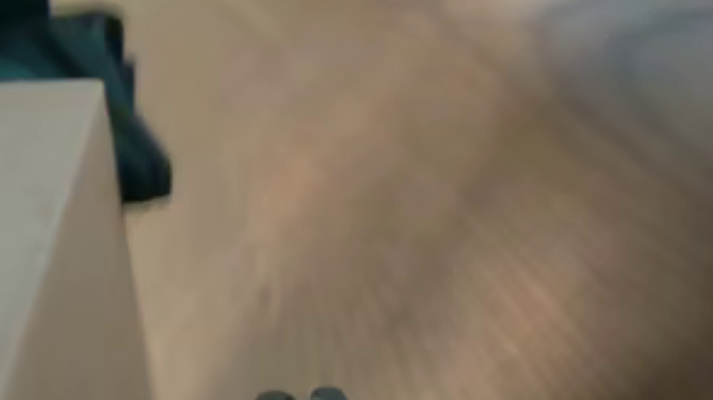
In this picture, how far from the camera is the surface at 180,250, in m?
0.782 meters
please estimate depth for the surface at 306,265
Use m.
0.529 meters
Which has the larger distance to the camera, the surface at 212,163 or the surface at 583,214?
the surface at 212,163
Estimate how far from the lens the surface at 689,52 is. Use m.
0.352 meters
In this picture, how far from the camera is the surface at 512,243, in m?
0.369 meters
